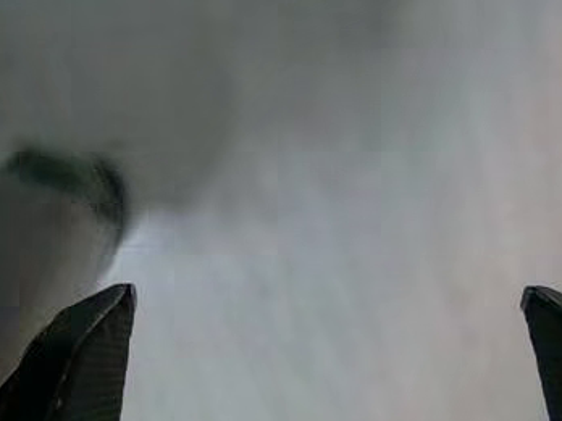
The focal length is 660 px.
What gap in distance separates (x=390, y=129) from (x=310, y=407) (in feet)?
0.886

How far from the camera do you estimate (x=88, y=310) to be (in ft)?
0.341

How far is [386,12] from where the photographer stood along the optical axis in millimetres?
564

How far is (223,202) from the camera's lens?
22.42 inches

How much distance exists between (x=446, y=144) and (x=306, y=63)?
0.482 ft

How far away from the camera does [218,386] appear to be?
23.72 inches

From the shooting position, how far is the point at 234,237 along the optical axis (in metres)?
0.576

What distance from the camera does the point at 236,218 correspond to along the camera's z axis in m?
0.574

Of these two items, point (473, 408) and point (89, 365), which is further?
point (473, 408)

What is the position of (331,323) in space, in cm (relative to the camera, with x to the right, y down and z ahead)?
(4.7, 10.4, 60.4)

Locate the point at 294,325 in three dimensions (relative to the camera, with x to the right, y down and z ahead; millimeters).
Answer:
(13, 105, 600)

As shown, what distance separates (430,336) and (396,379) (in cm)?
5.3

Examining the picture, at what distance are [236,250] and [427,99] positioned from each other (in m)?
0.215

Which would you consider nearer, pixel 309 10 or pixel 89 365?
pixel 89 365

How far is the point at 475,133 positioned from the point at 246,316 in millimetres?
266

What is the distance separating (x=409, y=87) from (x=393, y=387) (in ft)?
0.926

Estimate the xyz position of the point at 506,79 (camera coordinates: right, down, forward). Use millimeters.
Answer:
(202, -118, 591)

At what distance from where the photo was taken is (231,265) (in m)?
0.581

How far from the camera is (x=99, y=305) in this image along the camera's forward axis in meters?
0.105

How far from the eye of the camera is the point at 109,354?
0.095 meters

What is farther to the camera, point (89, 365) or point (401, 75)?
point (401, 75)
